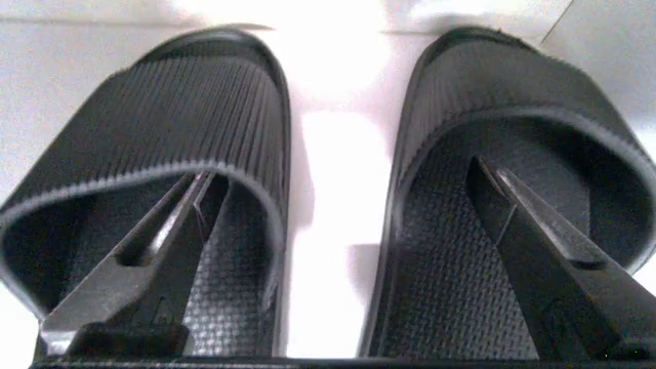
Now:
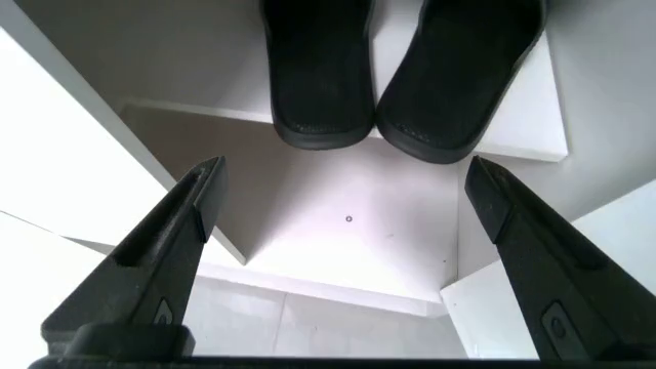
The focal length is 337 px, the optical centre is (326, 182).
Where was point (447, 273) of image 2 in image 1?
out of view
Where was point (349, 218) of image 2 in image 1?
out of view
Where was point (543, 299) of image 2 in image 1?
on the gripper
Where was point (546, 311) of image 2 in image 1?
on the gripper
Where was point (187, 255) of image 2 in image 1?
on the gripper
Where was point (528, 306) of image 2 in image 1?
on the gripper
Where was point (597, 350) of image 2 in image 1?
on the gripper
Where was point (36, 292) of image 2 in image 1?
out of view
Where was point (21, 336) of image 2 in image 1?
out of view
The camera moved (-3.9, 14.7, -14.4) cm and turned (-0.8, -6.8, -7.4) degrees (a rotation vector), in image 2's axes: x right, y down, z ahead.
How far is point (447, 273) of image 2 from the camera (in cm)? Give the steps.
In image 1: out of view, so can't triangulate
Estimated depth ≈ 42.6 cm
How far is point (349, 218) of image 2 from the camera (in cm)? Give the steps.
In image 1: out of view, so can't triangulate
Estimated depth ≈ 46.0 cm
